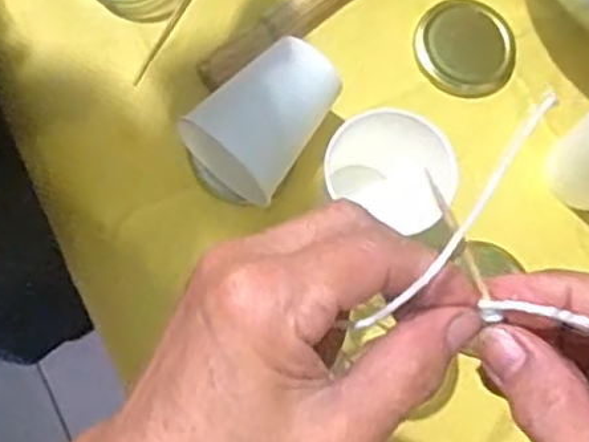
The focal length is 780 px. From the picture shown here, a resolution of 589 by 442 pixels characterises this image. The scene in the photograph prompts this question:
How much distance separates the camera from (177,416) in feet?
0.728

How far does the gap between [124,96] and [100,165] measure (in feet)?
0.160

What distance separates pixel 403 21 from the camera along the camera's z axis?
1.792ft

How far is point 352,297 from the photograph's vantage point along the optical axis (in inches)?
8.87

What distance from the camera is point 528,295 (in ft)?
0.788

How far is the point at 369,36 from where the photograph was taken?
0.542m

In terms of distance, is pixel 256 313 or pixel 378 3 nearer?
pixel 256 313

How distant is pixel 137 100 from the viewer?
1.682 feet

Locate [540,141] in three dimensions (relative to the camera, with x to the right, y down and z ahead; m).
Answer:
(0.166, -0.055, 0.544)

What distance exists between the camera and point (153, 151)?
0.519 m

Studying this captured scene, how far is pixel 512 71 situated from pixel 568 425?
366 millimetres

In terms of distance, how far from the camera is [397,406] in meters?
0.231

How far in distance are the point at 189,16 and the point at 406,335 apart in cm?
35.6

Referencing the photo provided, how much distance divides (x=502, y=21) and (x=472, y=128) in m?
0.081

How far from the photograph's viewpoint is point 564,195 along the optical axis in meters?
0.542

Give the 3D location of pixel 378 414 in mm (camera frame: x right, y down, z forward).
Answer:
(23, 54, 229)

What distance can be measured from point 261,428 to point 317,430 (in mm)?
16

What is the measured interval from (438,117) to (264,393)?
14.34 inches

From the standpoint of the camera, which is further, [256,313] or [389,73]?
[389,73]

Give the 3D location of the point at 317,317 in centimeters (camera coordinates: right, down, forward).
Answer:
(0.6, 2.6, 22.0)
